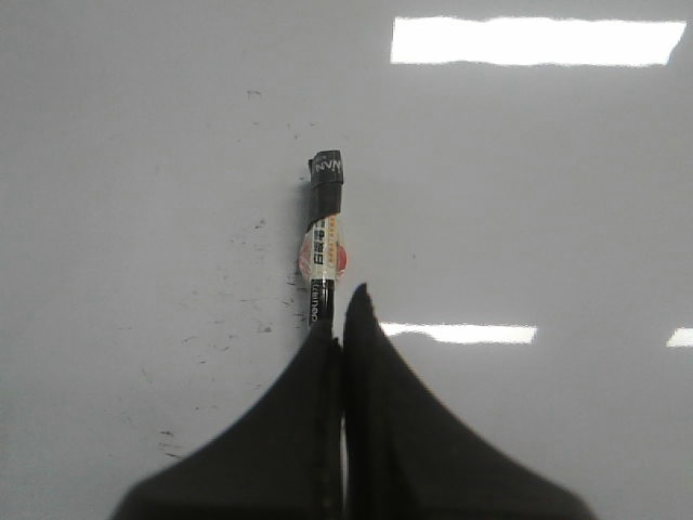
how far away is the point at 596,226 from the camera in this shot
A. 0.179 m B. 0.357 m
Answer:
B
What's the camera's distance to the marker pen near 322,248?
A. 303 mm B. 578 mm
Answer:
A
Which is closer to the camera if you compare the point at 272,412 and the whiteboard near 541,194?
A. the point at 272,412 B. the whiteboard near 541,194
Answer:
A
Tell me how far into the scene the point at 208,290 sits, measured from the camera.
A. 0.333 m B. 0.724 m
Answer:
A
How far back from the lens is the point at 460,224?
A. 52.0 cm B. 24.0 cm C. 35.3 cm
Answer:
C
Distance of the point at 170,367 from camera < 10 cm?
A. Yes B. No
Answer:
B
